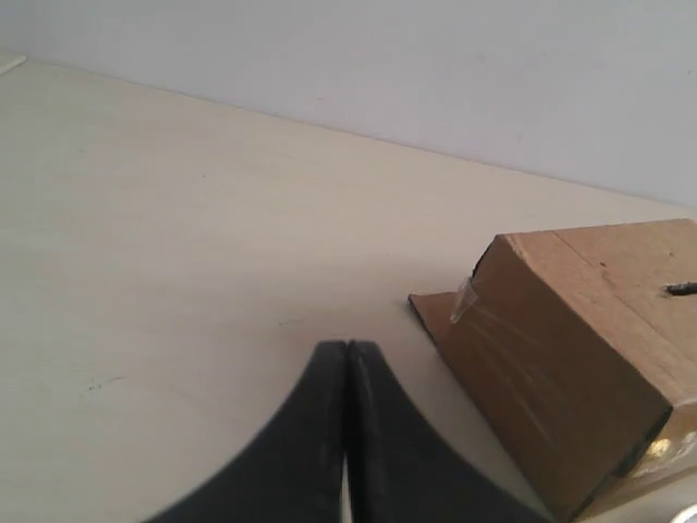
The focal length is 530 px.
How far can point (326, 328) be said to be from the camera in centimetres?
37.8

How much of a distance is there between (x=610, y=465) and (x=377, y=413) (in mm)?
222

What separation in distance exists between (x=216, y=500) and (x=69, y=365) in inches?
11.48

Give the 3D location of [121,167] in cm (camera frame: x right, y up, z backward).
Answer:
(-20.5, 6.4, -49.3)

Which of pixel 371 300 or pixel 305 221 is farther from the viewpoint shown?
pixel 305 221

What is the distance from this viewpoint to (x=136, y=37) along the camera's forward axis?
62.1 centimetres

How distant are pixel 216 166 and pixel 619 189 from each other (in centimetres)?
52.0

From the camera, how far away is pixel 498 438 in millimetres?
329

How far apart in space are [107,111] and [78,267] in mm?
262

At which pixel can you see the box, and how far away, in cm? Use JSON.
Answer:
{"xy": [578, 349], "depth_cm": 27.2}

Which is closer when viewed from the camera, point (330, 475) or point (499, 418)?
point (330, 475)

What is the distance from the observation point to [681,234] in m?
0.381

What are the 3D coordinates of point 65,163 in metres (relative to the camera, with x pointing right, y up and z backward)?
(-0.247, 0.065, -0.477)

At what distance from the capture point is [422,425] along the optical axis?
0.083m

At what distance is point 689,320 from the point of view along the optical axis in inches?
11.53

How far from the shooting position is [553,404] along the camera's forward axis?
0.286 m

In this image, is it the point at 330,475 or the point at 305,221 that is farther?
the point at 305,221

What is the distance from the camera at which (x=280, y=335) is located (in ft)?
1.193
